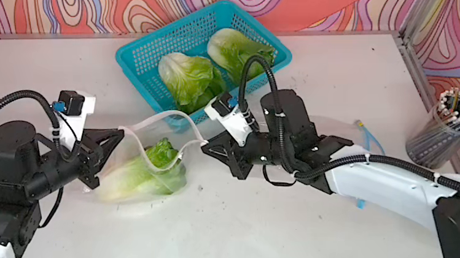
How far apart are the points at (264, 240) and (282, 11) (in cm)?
61.0
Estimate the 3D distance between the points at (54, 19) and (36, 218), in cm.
72.0
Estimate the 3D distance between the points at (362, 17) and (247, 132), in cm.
65.4
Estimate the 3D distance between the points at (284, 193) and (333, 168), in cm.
33.9
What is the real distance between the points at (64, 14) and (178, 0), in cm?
30.8
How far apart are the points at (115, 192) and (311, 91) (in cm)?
55.7
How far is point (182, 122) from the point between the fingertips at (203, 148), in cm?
6.3
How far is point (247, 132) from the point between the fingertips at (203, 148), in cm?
11.3
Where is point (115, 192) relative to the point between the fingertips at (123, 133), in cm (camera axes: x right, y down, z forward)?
-2.4, 11.9, 8.6
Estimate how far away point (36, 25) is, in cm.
123.8
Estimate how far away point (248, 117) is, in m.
0.765
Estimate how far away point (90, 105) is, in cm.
66.7
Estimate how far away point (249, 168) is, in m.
0.795
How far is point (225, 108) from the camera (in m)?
0.755
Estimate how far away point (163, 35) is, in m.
1.105
